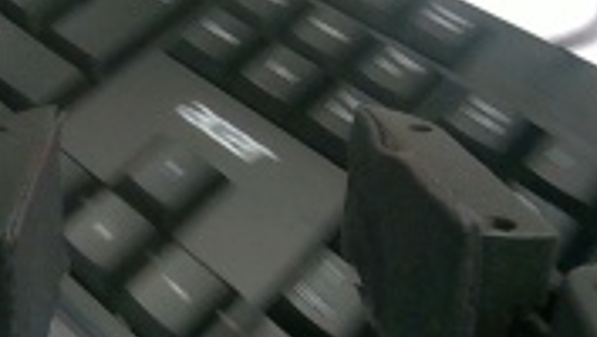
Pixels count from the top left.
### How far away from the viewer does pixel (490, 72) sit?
~18 centimeters

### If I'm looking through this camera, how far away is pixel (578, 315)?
~7 centimeters

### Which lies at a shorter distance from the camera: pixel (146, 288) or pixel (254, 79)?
Pixel (146, 288)

